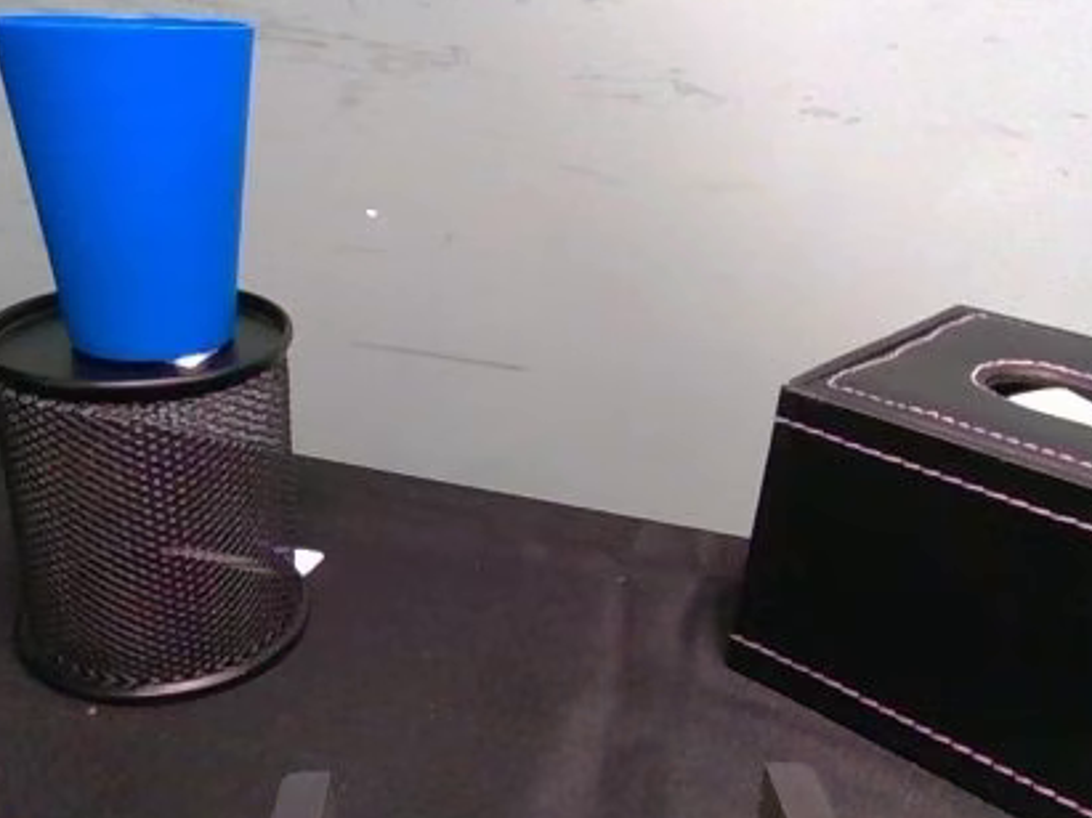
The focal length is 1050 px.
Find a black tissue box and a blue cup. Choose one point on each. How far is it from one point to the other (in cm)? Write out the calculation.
Black tissue box: pixel (1066, 612), depth ~ 25.3 cm
Blue cup: pixel (128, 104), depth ~ 23.9 cm
Offset across the image ~ 25.3 cm
Depth offset = 25.3 - 23.9 = 1.4 cm
Total distance = sqrt(offset across the image**2 + depth offset**2) = sqrt(25.3**2 + 1.4**2) = 25.3 cm
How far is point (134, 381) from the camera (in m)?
0.255
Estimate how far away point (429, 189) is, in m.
0.664
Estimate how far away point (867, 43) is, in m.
0.552
